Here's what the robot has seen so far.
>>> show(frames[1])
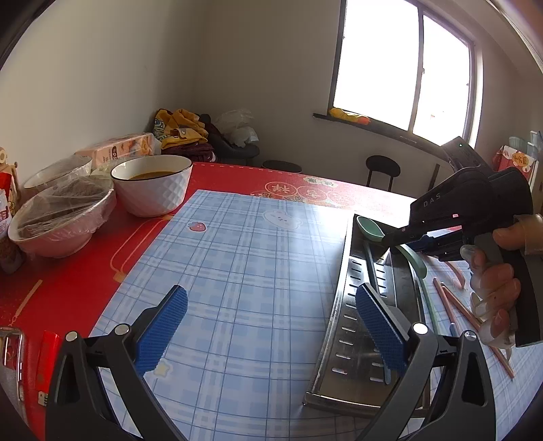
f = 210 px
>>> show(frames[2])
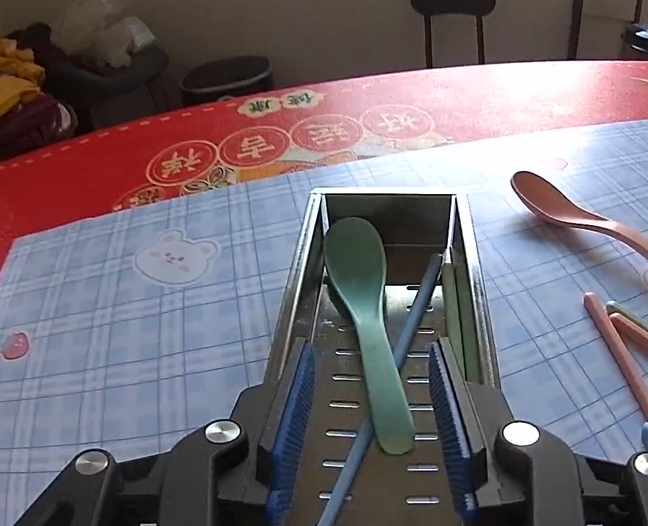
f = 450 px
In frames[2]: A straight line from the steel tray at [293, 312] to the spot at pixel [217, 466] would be 13 centimeters long.
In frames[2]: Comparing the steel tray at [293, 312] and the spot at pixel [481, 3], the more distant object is the spot at pixel [481, 3].
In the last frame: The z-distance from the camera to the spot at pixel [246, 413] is 9 centimeters.
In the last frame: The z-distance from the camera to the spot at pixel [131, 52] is 85 centimeters.
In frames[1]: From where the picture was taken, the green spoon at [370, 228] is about 30 centimeters away.
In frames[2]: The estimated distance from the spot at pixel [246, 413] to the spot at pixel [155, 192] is 33 centimeters.
